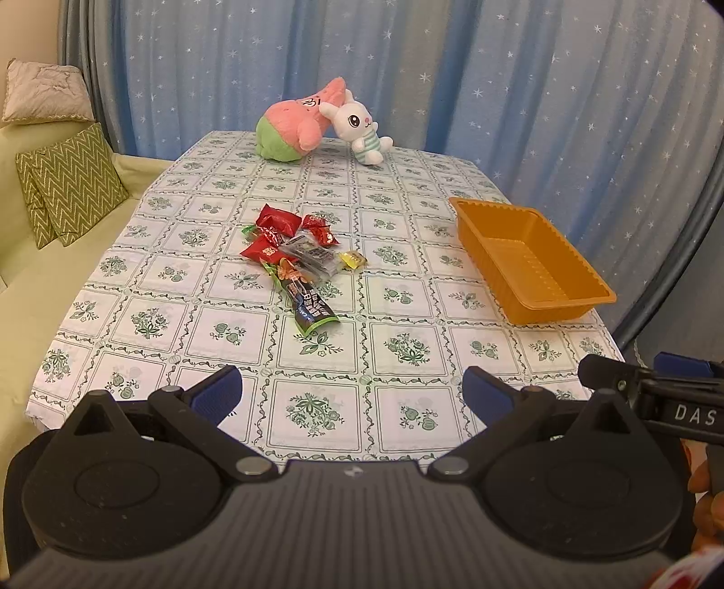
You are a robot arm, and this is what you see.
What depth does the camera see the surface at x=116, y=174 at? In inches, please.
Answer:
41.8
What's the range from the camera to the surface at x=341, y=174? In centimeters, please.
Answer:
70.2
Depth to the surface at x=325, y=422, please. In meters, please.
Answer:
0.299
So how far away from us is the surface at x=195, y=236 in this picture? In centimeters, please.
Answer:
47.9
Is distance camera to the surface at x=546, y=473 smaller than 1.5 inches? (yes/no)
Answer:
no
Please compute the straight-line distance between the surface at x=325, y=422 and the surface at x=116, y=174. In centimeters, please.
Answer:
133.4
